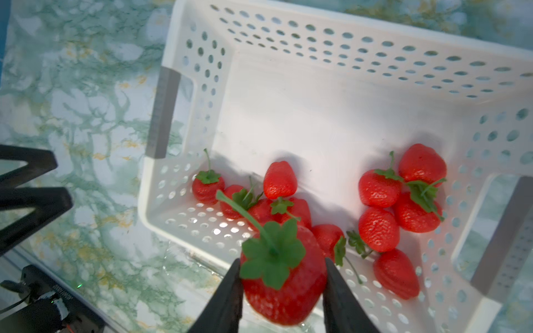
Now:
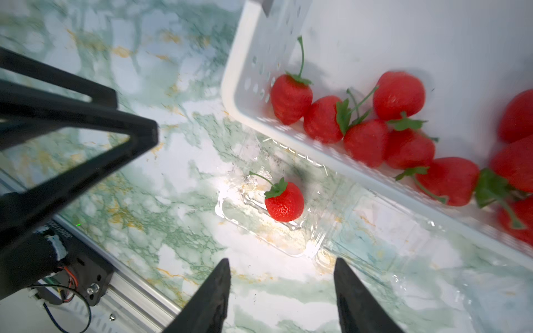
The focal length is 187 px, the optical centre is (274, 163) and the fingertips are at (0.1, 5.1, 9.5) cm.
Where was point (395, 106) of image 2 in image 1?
[274, 193]
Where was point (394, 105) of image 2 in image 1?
[273, 193]
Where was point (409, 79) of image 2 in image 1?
[280, 173]
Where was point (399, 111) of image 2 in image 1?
[276, 196]
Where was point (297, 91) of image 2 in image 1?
[208, 187]
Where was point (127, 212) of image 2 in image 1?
[111, 275]
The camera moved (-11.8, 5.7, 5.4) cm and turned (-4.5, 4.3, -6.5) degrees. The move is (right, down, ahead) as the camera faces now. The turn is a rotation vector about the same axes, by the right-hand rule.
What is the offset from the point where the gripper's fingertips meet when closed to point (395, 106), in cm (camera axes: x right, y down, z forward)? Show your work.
In image 1: (274, 193)
Lens distortion: small
Without the rotation = (274, 193) rotated by (4.5, -4.3, 6.5) degrees = (257, 177)
Shift in x = 257 - 395 = -138 px
Pixels from centre = 257 - 274 = -17 px
Depth = (focal length * move right - pixels from centre * move ahead) / shift = (187 * (-11.8) - (-17) * 5.4) / (-138) = (-2206.6 - (-91.8)) / (-138) = -2114.8 / (-138) = 15.3 cm
Right of the camera: about 9.8 cm
Down from the camera: about -4.4 cm
Offset = (right, down, depth) - fingertips = (9.8, -4.4, 15.3) - (0.1, 5.1, 9.5) = (9.7, -9.5, 5.8) cm
Would closing now pinch that exact spot? no
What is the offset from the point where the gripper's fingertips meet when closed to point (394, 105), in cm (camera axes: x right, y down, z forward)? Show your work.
In image 1: (273, 193)
Lens distortion: small
Without the rotation = (273, 193) rotated by (4.5, -4.3, 6.5) degrees = (256, 177)
Shift in x = 256 - 394 = -138 px
Pixels from centre = 256 - 274 = -18 px
Depth = (focal length * move right - pixels from centre * move ahead) / shift = (187 * (-11.8) - (-18) * 5.4) / (-138) = (-2206.6 - (-97.2)) / (-138) = -2109.4 / (-138) = 15.3 cm
Right of the camera: about 9.8 cm
Down from the camera: about -4.4 cm
Offset = (right, down, depth) - fingertips = (9.8, -4.4, 15.3) - (0.1, 5.1, 9.5) = (9.7, -9.5, 5.8) cm
Would closing now pinch that exact spot? no
